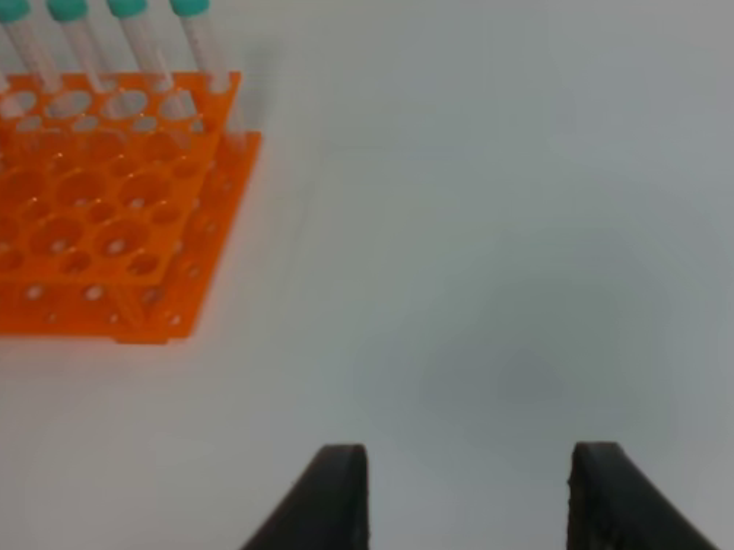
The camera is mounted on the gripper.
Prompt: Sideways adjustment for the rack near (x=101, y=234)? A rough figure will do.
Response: 17 cm left

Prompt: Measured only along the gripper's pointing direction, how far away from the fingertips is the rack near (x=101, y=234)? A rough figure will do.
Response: 32 cm

